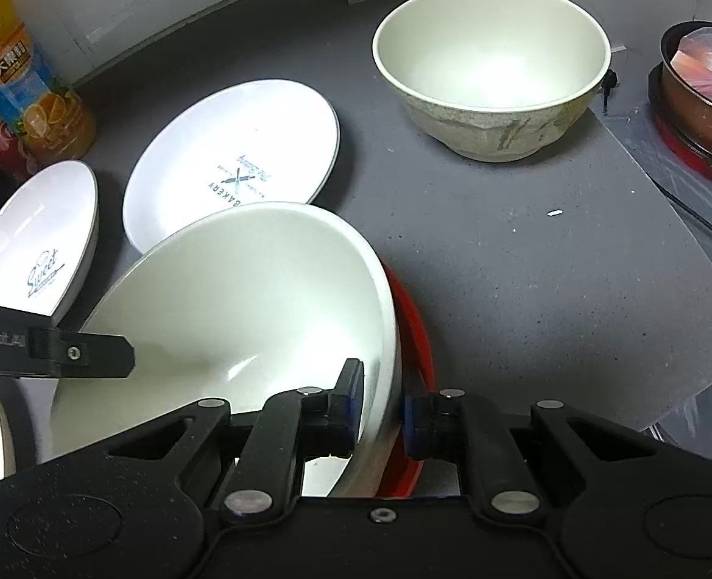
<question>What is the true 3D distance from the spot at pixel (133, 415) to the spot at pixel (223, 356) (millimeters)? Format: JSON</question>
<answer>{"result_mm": 49}</answer>
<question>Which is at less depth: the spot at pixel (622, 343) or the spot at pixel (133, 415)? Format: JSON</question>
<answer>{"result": "spot at pixel (133, 415)"}</answer>
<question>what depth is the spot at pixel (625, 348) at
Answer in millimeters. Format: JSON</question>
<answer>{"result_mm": 206}</answer>
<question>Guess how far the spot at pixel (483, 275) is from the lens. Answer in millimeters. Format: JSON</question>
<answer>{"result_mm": 244}</answer>
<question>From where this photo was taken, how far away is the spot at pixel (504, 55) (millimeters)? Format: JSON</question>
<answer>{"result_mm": 285}</answer>
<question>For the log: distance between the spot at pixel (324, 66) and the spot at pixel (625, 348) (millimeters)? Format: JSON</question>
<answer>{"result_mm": 323}</answer>
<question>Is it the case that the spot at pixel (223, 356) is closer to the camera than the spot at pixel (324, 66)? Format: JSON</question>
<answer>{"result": true}</answer>
